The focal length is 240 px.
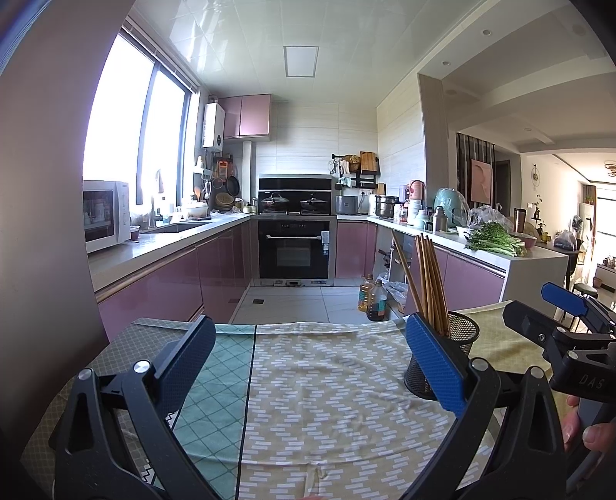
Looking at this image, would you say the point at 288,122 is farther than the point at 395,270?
Yes

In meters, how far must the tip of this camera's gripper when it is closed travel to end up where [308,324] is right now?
0.30

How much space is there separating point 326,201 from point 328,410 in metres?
2.51

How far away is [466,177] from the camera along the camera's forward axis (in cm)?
288.5

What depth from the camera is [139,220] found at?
115.2cm

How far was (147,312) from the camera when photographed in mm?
598

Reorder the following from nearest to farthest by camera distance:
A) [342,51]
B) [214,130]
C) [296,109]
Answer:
[342,51]
[214,130]
[296,109]

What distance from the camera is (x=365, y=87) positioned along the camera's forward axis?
2.13 meters

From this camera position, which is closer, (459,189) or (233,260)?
(233,260)

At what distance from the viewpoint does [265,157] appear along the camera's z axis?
2742 millimetres

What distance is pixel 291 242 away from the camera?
7.981 feet

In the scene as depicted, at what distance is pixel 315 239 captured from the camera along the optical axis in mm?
2434

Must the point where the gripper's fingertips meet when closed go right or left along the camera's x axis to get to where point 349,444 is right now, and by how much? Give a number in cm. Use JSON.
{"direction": "right", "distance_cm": 4.0}

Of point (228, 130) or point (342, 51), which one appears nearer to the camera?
point (342, 51)

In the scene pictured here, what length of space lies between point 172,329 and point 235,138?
260.2cm

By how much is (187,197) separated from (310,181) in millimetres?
1384

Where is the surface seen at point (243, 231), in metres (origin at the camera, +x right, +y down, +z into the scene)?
(-0.653, -0.167, 2.267)

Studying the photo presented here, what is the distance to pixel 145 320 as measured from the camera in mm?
378

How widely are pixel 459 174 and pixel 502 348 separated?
3439 millimetres

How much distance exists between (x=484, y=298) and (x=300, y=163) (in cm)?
252.8

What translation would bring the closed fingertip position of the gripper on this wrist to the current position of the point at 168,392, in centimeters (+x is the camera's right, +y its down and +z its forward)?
(-5.0, 1.6, -7.0)

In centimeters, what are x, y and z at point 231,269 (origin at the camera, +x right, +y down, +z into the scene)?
(-59.8, 15.7, 173.0)

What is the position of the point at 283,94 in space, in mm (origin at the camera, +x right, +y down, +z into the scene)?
(-318, -1828, 2369)

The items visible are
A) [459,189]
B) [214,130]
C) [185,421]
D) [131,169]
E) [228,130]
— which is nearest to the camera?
[185,421]

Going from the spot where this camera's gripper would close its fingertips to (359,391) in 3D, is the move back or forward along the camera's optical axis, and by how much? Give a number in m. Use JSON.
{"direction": "forward", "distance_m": 0.130}

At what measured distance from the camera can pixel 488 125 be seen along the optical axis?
7.717ft

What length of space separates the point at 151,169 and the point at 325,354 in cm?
192.8
